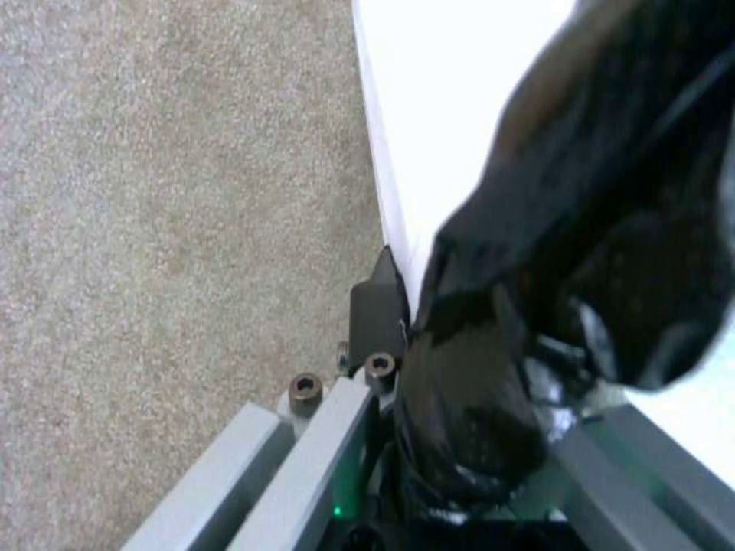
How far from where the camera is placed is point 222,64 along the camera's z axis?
24.2 cm

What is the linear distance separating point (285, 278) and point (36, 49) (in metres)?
0.169

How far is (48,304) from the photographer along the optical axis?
212mm

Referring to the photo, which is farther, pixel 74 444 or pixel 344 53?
pixel 344 53

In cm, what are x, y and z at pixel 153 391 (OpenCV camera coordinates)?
(-13.8, 5.7, 24.1)

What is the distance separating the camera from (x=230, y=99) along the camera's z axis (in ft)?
0.807

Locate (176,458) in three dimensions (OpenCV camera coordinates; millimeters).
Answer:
(-129, 94, 252)

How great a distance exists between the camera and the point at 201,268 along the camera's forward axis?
0.248m

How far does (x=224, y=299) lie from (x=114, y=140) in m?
0.097

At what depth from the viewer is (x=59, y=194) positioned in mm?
209

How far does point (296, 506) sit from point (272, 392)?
0.744ft

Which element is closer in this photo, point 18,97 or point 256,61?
point 18,97

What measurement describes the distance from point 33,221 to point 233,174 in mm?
110

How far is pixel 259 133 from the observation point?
0.257m

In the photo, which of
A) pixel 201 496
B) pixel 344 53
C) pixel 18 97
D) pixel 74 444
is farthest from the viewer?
pixel 344 53

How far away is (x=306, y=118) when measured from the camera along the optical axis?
0.270 meters

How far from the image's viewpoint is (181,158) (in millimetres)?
236

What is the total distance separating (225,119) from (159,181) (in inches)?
2.02

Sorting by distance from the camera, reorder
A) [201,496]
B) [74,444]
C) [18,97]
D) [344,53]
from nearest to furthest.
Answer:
1. [201,496]
2. [18,97]
3. [74,444]
4. [344,53]

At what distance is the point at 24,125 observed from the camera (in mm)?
199

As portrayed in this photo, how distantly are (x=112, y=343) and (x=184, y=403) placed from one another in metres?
0.053

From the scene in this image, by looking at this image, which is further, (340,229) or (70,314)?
(340,229)

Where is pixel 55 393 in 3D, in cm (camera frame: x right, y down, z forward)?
(-18.3, 5.3, 21.8)
